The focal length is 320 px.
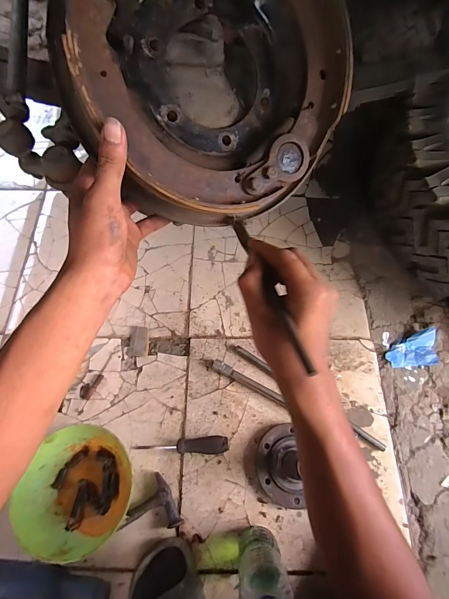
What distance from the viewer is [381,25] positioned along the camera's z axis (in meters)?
0.834

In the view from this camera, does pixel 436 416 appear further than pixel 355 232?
No

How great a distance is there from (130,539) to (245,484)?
0.212 metres

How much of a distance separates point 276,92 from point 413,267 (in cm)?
53.4

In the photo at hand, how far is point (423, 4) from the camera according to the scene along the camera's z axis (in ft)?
2.659

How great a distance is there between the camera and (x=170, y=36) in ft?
0.936

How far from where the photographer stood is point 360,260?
2.569 ft

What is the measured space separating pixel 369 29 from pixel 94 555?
131.3 centimetres

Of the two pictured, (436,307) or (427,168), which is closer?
(427,168)

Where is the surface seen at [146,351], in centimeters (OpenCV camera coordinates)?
(-16.4, 11.0, 66.9)

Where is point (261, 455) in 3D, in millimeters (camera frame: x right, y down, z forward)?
(68, 283, 579)

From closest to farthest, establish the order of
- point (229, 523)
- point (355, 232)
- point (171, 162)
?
1. point (171, 162)
2. point (229, 523)
3. point (355, 232)

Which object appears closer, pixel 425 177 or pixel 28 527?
pixel 28 527

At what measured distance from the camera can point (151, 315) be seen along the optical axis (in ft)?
2.312

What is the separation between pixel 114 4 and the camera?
245 millimetres

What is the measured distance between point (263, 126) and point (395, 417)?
57.5 cm

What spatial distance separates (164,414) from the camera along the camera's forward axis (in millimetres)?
620

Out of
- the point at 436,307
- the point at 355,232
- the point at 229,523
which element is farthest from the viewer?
the point at 355,232

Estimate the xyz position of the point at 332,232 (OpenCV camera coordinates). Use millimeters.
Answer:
(270, -168, 800)

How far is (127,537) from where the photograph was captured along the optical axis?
540 millimetres

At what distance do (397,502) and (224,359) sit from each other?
397 mm

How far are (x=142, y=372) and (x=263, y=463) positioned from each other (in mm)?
290

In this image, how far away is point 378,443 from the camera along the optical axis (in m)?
0.586
